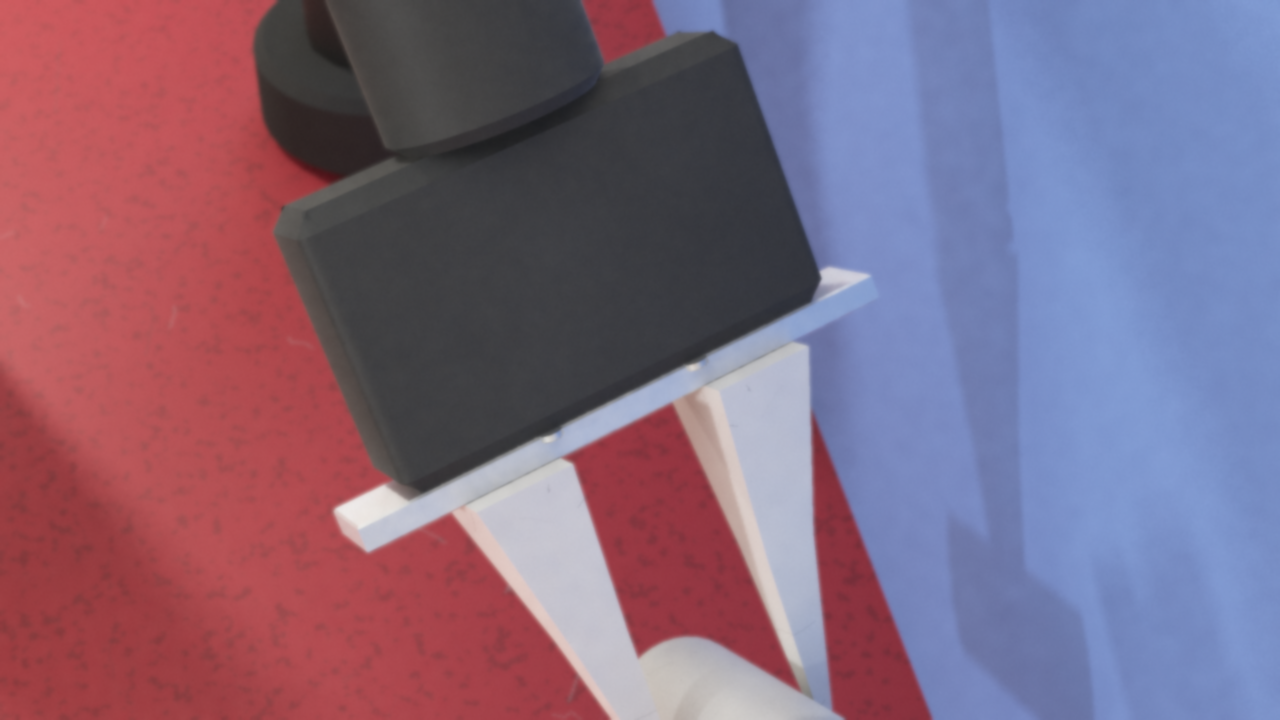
- Depth reading at the point at (320, 361)? Report lengths in centimetres. Digits only.
= 71.4
- 19 centimeters — is the point at (651, 181) closer than that to the camera?
= No.
- Depth reading at the point at (793, 554)? Report lengths in centimetres. Digits only.
= 47.0
- Tell me the distance from the camera to the point at (804, 705). Report lengths in centimetres. Digits only.
= 45.9
- The point at (827, 497) is how far from the camera? Report lengths in centimetres. Digits only.
= 67.2
- In this image, which is closer: the point at (981, 708) or the point at (356, 98)?
= point at (981, 708)
